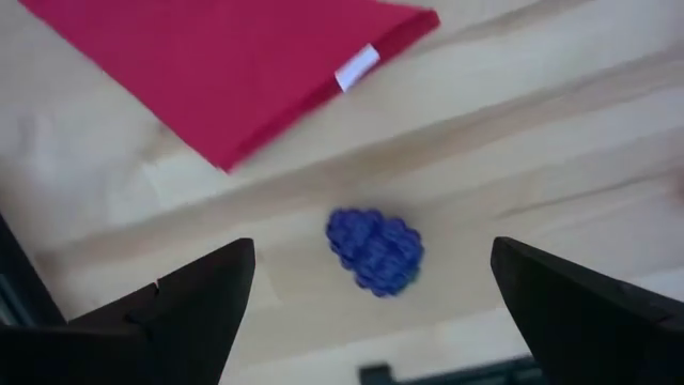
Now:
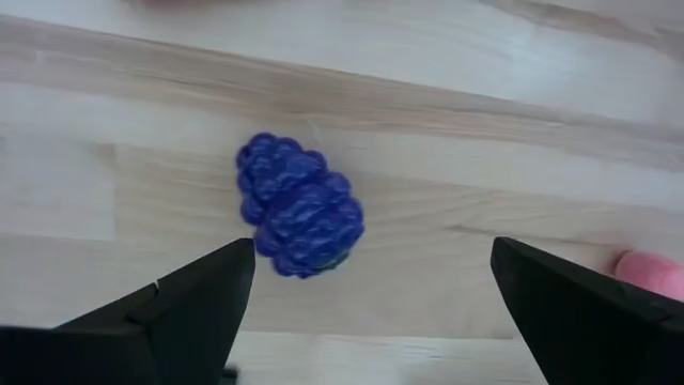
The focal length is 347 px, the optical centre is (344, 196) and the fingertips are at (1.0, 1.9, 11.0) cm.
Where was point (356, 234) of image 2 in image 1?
[418, 255]
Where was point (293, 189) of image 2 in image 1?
[365, 242]
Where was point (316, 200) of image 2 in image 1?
[380, 246]
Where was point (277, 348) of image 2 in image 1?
[407, 343]
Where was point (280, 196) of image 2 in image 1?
[359, 250]
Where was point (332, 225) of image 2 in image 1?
[396, 258]
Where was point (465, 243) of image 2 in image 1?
[522, 220]
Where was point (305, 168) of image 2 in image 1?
[367, 227]
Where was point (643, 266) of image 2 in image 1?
out of view
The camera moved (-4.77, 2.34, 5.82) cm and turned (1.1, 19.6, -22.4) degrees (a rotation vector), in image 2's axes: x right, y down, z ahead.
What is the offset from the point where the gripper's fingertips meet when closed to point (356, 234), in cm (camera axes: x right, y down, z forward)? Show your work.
Match in image 1: (418, 255)
Lens distortion: small
With the camera's turn undone = (418, 255) rotated by (-1.1, -19.6, 22.4) degrees = (271, 262)
Parallax in x = 271 - 356 = -85 px
Pixels from centre = 271 - 344 = -73 px
Depth = (focal length · move right - pixels from centre · move ahead) / parallax = (347 · (-4.77) - (-73) · 5.82) / (-85) = (-1655.19 - (-424.86)) / (-85) = -1230.33 / (-85) = 14.5 cm
Right of the camera = (x - centre x) · depth / focal length = (356 - 344) · 14.5 / 347 = 0.5 cm
Down from the camera = (y - centre y) · depth / focal length = (234 - 196) · 14.5 / 347 = 1.6 cm
From the fingertips = (right, down, depth) - fingertips = (0.5, 1.6, 14.5) - (1.0, 1.9, 11.0) = (-0.5, -0.3, 3.5) cm
Between the fingers? no
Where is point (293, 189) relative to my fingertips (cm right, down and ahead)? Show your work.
Match in image 1: (365, 242)
Lens distortion: small
With the camera's turn undone = (365, 242) rotated by (-1.1, -19.6, 22.4) degrees = (225, 232)
Parallax in x = 225 - 293 = -68 px
Pixels from centre = 225 - 344 = -119 px
Depth = (focal length · move right - pixels from centre · move ahead) / parallax = (347 · (-4.77) - (-119) · 5.82) / (-68) = (-1655.19 - (-692.58)) / (-68) = -962.61 / (-68) = 14.2 cm
Right of the camera = (x - centre x) · depth / focal length = (293 - 344) · 14.2 / 347 = -2.1 cm
Down from the camera = (y - centre y) · depth / focal length = (189 - 196) · 14.2 / 347 = -0.3 cm
From the fingertips = (right, down, depth) - fingertips = (-2.1, -0.3, 14.2) - (1.0, 1.9, 11.0) = (-3.1, -2.2, 3.2) cm
Between the fingers? no
